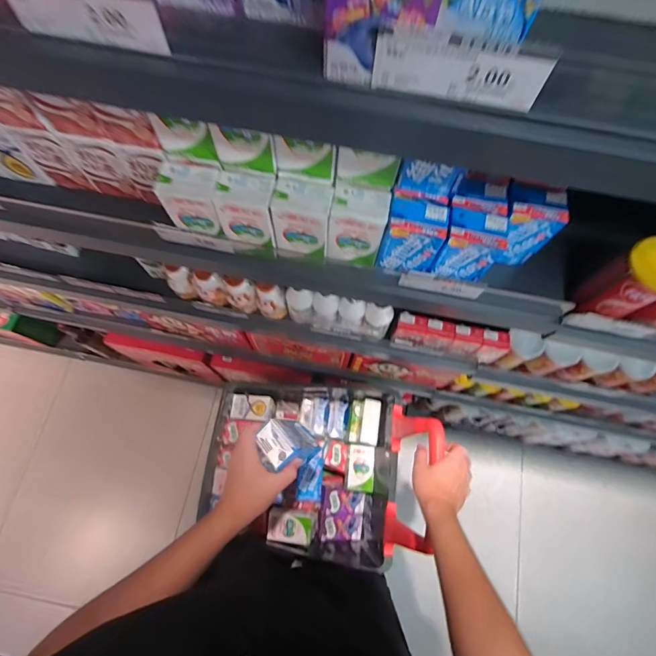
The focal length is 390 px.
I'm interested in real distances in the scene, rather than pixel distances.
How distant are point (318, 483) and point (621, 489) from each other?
1.350 metres

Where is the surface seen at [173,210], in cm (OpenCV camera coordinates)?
(-18.5, -14.0, 46.7)

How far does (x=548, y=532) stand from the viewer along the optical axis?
1641 mm

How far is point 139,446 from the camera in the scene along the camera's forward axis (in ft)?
5.374

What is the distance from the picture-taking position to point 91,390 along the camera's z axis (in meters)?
1.667

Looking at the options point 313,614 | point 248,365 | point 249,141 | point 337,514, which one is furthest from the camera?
point 248,365

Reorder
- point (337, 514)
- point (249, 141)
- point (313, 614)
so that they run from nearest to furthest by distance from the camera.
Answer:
point (249, 141) < point (313, 614) < point (337, 514)

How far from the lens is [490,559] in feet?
4.790

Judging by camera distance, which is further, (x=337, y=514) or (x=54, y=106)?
(x=337, y=514)

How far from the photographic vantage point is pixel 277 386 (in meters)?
1.174

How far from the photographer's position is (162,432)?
165.3 cm

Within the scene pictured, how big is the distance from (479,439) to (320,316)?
110.2cm

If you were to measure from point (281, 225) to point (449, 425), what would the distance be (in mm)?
1142

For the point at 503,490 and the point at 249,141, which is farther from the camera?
the point at 503,490

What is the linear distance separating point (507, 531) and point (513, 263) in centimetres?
137.0

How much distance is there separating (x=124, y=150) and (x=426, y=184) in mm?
348

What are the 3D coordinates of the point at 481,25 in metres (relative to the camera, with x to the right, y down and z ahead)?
(0.101, -0.199, 0.255)

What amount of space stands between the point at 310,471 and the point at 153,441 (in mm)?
916

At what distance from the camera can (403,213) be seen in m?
0.429

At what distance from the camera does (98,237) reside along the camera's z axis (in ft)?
2.102

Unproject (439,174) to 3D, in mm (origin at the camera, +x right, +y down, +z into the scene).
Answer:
(115, -159, 404)

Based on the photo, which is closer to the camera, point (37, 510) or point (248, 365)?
point (248, 365)

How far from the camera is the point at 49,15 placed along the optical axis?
255 mm
